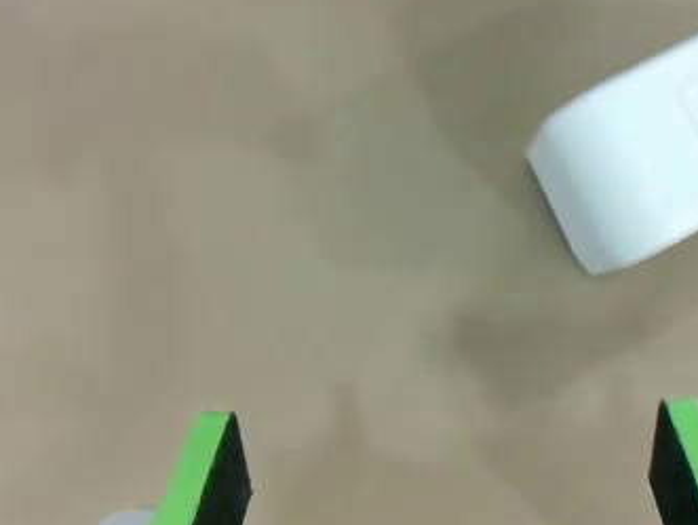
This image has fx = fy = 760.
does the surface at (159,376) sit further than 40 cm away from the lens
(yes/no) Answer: no
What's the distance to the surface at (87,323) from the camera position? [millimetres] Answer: The surface at (87,323) sits about 277 mm away.
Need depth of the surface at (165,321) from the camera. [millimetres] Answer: 275 mm.
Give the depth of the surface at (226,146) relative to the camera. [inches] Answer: I'd estimate 11 in.
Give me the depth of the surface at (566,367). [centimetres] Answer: Its depth is about 26 cm.
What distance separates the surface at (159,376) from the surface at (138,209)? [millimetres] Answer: My estimate is 61 mm.
